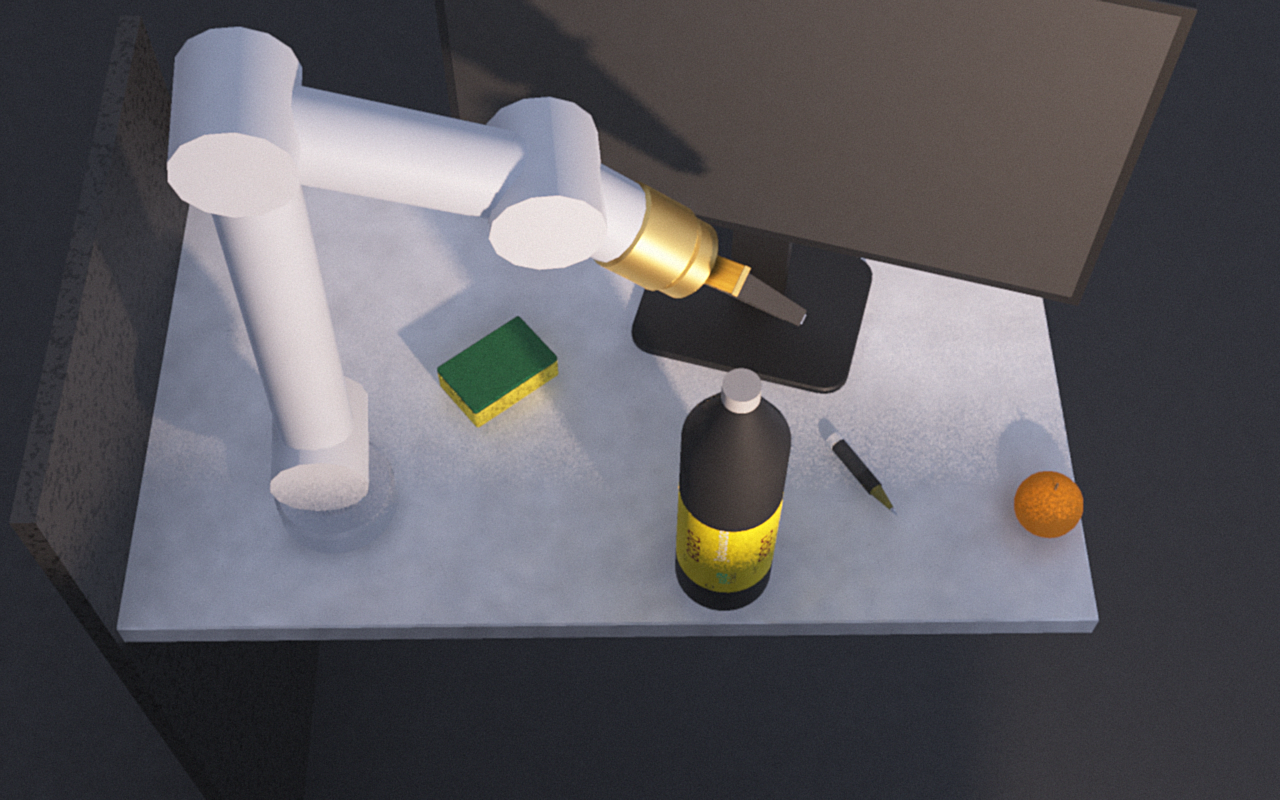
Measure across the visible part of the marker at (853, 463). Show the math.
Actual size: about 9.8 cm
Edges: (830, 435), (896, 514)
Size in pixels = sqrt((896 - 830)^2 + (514 - 435)^2) = 103 px
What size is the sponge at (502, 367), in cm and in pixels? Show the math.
Actual size: about 10.5 cm
Edges: (453, 400), (542, 341)
Size in pixels = sqrt((542 - 453)^2 + (400 - 341)^2) = 107 px
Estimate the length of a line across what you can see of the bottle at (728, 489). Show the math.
Actual size: about 8.5 cm
Edges: (679, 486), (783, 493)
Size in pixels = sqrt((783 - 679)^2 + (493 - 486)^2) = 104 px
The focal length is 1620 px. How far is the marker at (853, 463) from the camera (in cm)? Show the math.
Distance = focal length * actual size / size in pixels = 1620 * 9.8 / 103 = 154.1 cm
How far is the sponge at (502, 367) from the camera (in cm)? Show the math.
Distance = focal length * actual size / size in pixels = 1620 * 10.5 / 107 = 159.0 cm
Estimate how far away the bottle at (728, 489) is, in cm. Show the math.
Distance = focal length * actual size / size in pixels = 1620 * 8.5 / 104 = 132.4 cm
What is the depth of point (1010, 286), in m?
1.490
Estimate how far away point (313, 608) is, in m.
1.458
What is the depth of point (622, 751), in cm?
230.9
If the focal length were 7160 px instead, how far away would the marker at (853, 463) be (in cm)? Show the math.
Distance = focal length * actual size / size in pixels = 7160 * 9.8 / 103 = 681.2 cm
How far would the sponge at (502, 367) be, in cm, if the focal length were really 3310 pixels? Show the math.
Distance = focal length * actual size / size in pixels = 3310 * 10.5 / 107 = 324.8 cm
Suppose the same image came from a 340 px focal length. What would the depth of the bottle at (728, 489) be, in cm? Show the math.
Distance = focal length * actual size / size in pixels = 340 * 8.5 / 104 = 27.8 cm
